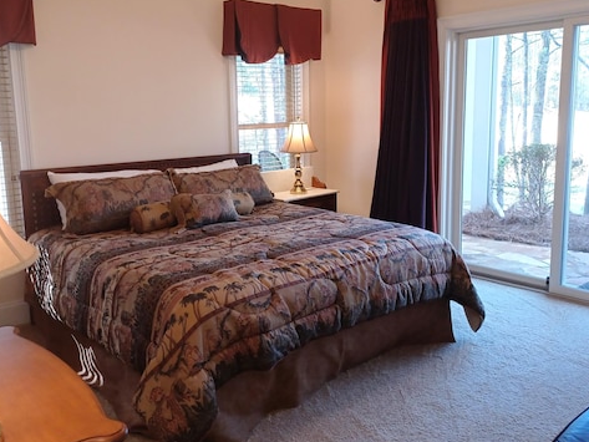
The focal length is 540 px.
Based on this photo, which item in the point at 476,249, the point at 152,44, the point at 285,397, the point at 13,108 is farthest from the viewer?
the point at 476,249

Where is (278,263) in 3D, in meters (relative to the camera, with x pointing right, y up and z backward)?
(-0.08, -0.20, -2.65)

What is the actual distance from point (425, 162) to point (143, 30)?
2477 mm

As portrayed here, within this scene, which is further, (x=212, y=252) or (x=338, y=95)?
(x=338, y=95)

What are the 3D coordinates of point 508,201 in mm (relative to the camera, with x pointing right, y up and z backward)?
(1740, 167, -4514)

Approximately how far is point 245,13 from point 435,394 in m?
3.27

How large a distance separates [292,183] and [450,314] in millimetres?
2270

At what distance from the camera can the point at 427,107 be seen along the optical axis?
14.7ft

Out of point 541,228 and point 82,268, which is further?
point 541,228

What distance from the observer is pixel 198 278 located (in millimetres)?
2441

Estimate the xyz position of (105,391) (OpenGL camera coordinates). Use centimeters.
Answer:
(-94, -84, -271)

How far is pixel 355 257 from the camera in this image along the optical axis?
2829 mm

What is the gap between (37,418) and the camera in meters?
1.38

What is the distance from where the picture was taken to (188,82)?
4.34 m

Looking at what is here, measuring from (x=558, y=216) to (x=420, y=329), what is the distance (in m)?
1.63

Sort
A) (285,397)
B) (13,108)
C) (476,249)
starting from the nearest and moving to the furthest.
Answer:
(285,397), (13,108), (476,249)

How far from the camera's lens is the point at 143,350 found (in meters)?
2.36

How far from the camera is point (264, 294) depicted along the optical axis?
7.90ft

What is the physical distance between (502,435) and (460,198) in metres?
2.56

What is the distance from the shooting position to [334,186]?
552 centimetres

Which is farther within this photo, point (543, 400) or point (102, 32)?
point (102, 32)

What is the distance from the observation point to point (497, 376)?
296cm

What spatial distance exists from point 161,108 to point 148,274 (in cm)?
208
